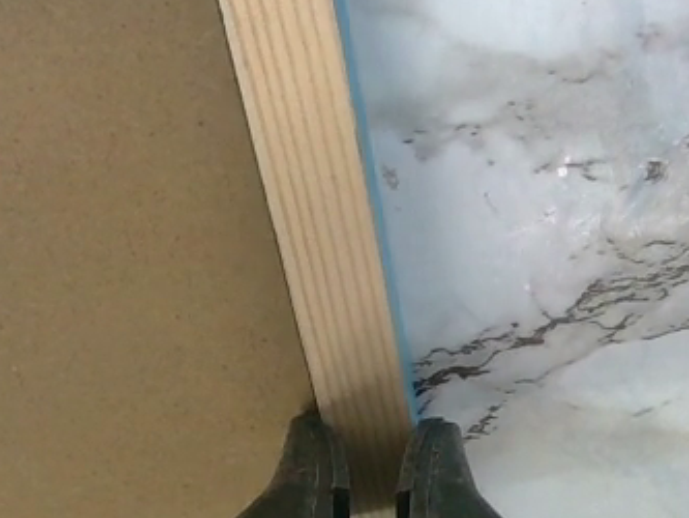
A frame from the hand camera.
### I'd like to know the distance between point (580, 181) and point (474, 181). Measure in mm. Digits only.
18

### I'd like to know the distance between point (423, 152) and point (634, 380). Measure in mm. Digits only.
61

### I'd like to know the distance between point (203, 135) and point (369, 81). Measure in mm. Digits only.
28

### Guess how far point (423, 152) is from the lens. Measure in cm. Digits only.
14.0

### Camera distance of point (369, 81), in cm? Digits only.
13.6

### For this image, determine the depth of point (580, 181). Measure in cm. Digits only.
14.0

